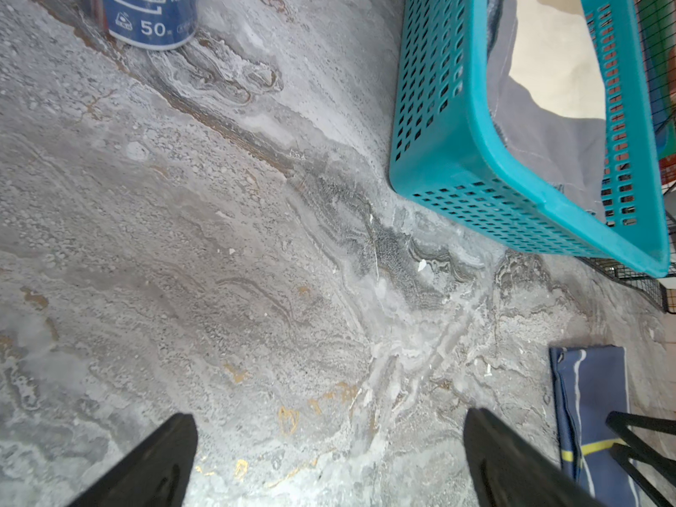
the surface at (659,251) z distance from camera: 24.2 centimetres.
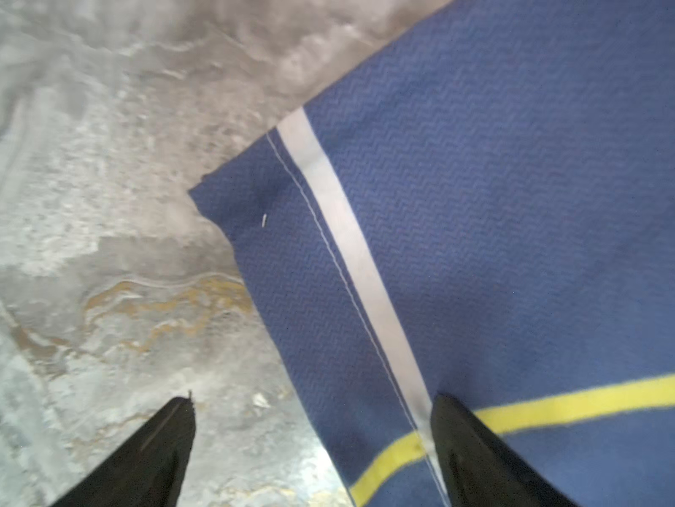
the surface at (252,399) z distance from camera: 11.2 centimetres.
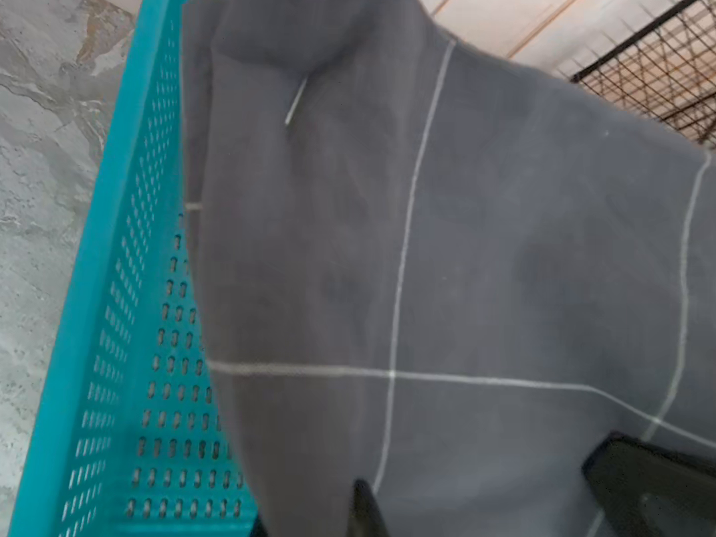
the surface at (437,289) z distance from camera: 10.5 centimetres.
